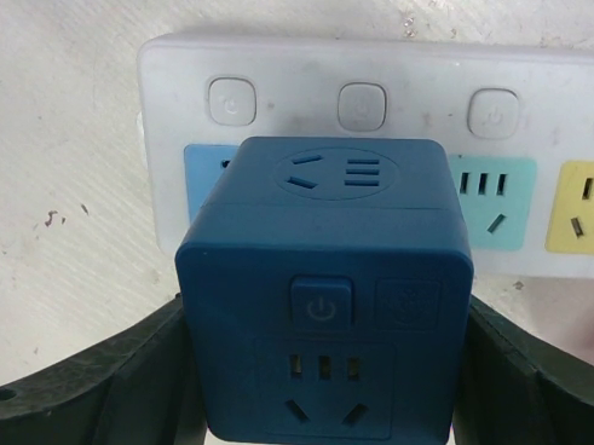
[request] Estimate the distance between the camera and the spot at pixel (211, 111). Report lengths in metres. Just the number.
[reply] 0.173
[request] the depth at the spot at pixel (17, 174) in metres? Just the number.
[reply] 0.223
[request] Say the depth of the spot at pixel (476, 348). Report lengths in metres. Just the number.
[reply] 0.104
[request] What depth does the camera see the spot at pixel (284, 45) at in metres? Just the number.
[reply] 0.164
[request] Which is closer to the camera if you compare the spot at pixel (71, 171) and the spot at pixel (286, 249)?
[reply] spot at pixel (286, 249)
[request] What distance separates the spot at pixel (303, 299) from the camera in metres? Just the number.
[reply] 0.103
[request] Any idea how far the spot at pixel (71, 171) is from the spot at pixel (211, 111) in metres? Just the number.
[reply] 0.080
